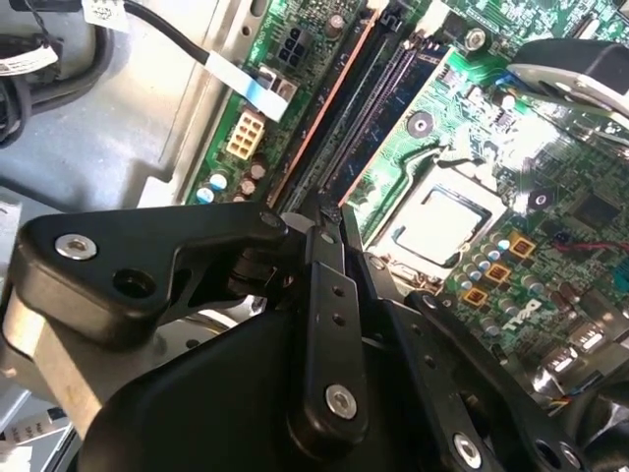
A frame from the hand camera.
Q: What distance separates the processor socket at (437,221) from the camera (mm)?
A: 195 mm
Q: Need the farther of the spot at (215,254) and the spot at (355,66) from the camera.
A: the spot at (355,66)
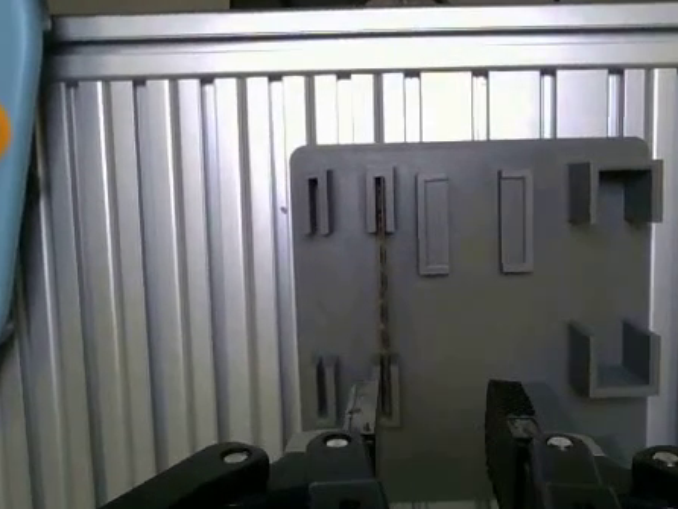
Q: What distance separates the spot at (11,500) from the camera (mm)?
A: 393 mm
